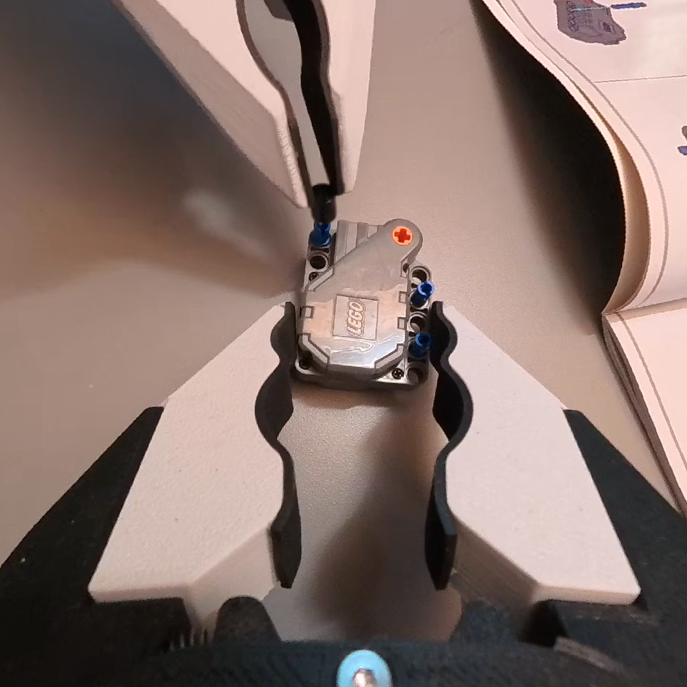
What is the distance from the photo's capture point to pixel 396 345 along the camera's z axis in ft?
0.433

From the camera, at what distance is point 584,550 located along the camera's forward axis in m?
0.065

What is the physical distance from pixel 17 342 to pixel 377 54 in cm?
16.8

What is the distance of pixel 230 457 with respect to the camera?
0.082 m

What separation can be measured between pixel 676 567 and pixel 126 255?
0.160 meters

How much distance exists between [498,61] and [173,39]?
0.155 m

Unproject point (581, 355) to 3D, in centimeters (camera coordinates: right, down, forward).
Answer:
(8.4, 0.5, 16.3)

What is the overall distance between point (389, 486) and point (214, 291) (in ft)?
0.273

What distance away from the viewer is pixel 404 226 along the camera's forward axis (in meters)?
0.144

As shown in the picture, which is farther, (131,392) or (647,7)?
(647,7)

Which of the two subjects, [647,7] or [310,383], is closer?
[310,383]

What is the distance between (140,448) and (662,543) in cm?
8.4

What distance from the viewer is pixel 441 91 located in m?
0.193

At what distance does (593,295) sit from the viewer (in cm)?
17.1

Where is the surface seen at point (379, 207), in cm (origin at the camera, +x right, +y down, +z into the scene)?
(1.4, -4.9, 17.3)

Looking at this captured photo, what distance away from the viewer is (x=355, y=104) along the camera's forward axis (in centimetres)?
11.7

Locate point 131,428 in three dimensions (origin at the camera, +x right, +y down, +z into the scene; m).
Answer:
(-0.039, 0.016, 0.089)

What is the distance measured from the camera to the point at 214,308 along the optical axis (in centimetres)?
15.5

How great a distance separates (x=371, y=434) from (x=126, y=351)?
7.9 centimetres

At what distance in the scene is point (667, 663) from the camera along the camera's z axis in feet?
0.172
